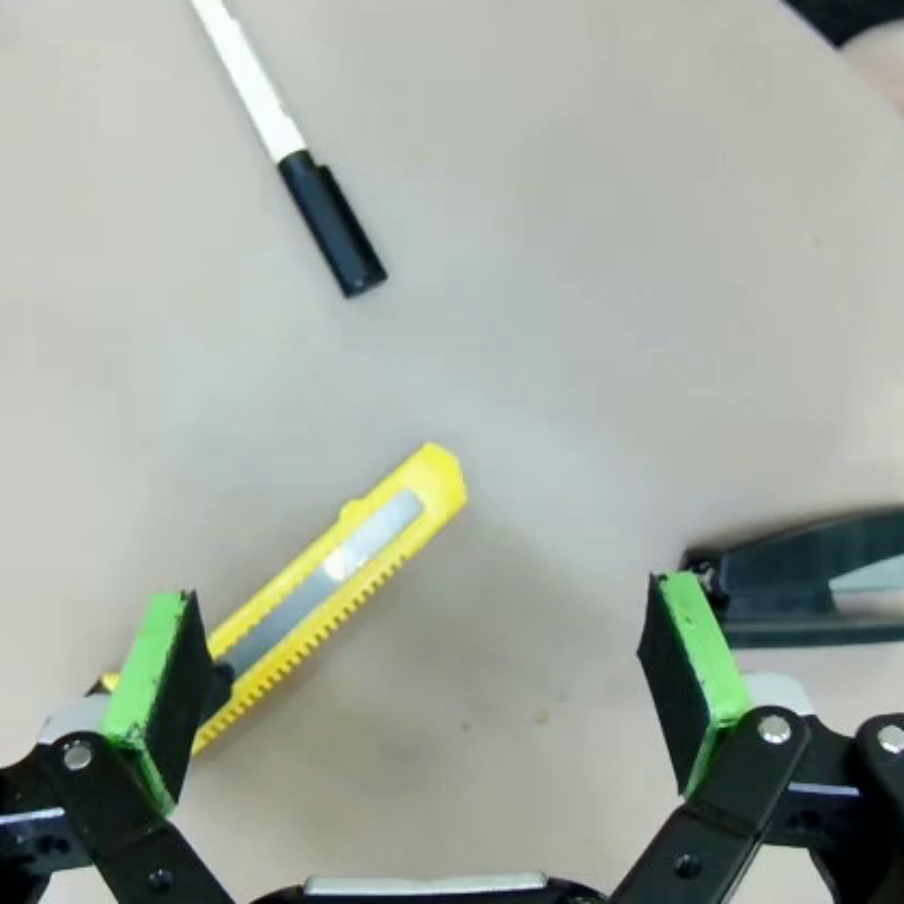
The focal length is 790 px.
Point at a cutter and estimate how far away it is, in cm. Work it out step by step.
Position in the image: (332, 595)
Edge pixels: (287, 566), (341, 625)
Size in pixels = √((341 − 287)² + (625 − 566)²) = 80 px
Real size ≈ 2.4 cm
Depth = focal length × real size ÷ size in pixels = 790 × 2.4 ÷ 80 = 23.7 cm
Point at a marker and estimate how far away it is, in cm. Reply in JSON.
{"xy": [280, 128], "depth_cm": 25.1}
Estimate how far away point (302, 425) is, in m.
0.247
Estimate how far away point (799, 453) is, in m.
0.266
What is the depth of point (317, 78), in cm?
25.9
